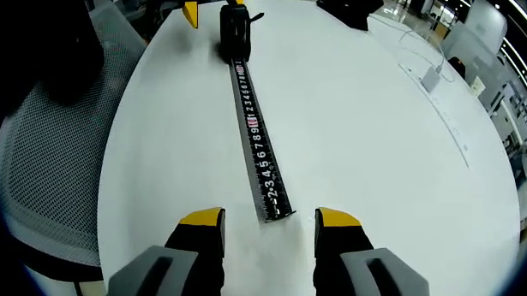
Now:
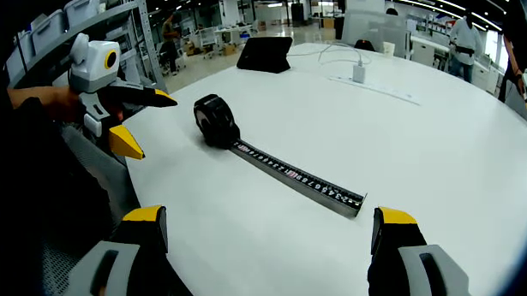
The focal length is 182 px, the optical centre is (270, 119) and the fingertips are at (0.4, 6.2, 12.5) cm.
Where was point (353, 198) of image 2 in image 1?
[280, 201]
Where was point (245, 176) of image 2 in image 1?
[215, 96]
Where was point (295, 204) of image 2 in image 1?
[225, 153]
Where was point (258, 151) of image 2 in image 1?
[248, 80]
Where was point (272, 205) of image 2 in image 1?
[208, 138]
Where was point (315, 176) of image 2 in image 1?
[270, 143]
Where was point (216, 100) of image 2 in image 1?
[242, 10]
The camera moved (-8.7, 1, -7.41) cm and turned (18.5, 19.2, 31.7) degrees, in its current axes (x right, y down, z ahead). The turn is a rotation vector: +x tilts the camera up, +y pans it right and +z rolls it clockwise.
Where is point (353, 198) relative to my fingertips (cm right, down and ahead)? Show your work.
Match in image 1: (280, 201)
Lens distortion: too large to triangulate
Depth ≈ 18.8 cm
Right of the camera ≈ 10.0 cm
Down from the camera ≈ 9.5 cm
From the fingertips = (right, down, depth) − fingertips = (10.0, 9.5, 18.8) − (0.4, 6.2, 12.5) = (9.6, 3.3, 6.3) cm
Between the fingers? no
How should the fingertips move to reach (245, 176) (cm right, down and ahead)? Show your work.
Match in image 1: (215, 96)
Lens distortion: small
Without the rotation = (215, 96) rotated by (-18.5, -19.2, -31.7) degrees = (149, 214)
Disparity in x = 149 − 245 = -96 px
Pixels from centre = 149 − 270 = -121 px
Depth = (focal length × move right − pixels from centre × move ahead) ÷ disparity = (182 × (-8.7) − (-121) × (-7.41)) ÷ (-96) = (-1583.4 − 896.61) ÷ (-96) = -2480.01 ÷ (-96) = 25.8 cm
Right of the camera ≈ -3.7 cm
Down from the camera ≈ 8.4 cm
From the fingertips = (right, down, depth) − fingertips = (-3.7, 8.4, 25.8) − (0.4, 6.2, 12.5) = (-4.1, 2.2, 13.3) cm
Between the fingers? no
